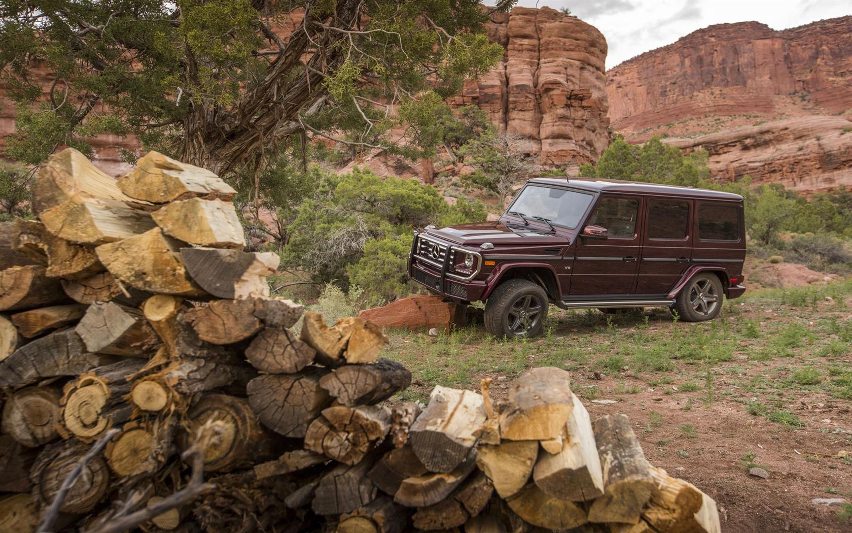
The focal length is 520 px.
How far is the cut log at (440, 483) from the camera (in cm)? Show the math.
Endpoints: (393, 500), (476, 466)
Real span ≈ 41.9 cm
Span in pixels = √((476 − 393)² + (500 − 466)²) = 90 px
Distance = focal length × real span / span in pixels = 520 × 41.9 / 90 = 242.1 cm
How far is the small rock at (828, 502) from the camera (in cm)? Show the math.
Endpoints: (811, 502), (846, 502)
Real span ≈ 20.0 cm
Span in pixels = 846 − 811 = 35 px
Distance = focal length × real span / span in pixels = 520 × 20.0 / 35 = 297.1 cm
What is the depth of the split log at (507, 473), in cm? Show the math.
Endpoints: (476, 459), (536, 459)
Real span ≈ 28.2 cm
Span in pixels = 536 − 476 = 60 px
Distance = focal length × real span / span in pixels = 520 × 28.2 / 60 = 244.4 cm
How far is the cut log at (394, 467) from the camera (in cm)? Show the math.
Endpoints: (374, 485), (416, 456)
Real span ≈ 25.3 cm
Span in pixels = √((416 − 374)² + (485 − 456)²) = 51 px
Distance = focal length × real span / span in pixels = 520 × 25.3 / 51 = 258.0 cm
